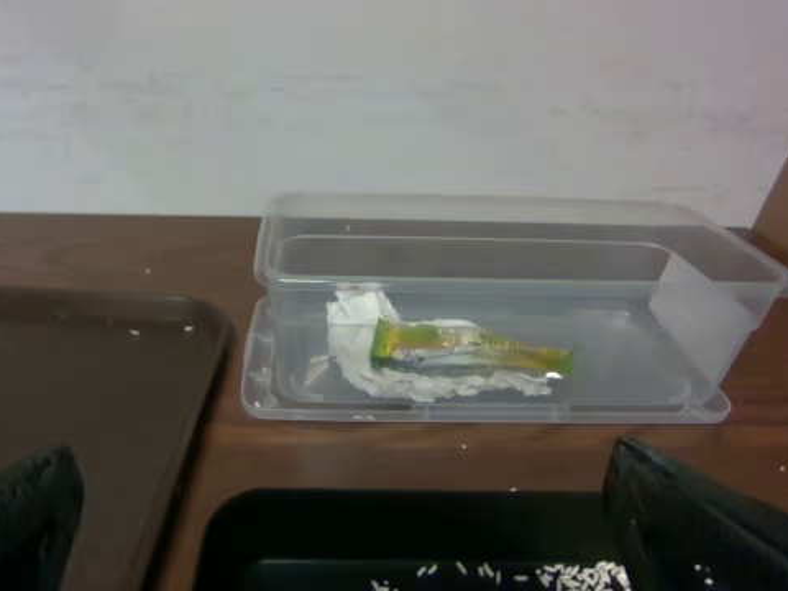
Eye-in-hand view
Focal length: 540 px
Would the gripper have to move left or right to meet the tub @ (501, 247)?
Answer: Right
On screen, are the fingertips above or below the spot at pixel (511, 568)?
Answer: Above
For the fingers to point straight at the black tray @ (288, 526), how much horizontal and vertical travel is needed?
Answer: Left: 0.021 m, down: 0.129 m
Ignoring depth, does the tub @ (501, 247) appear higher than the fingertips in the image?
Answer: Yes
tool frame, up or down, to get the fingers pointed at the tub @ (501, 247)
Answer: Down
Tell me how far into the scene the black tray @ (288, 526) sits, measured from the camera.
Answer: 0.245 m
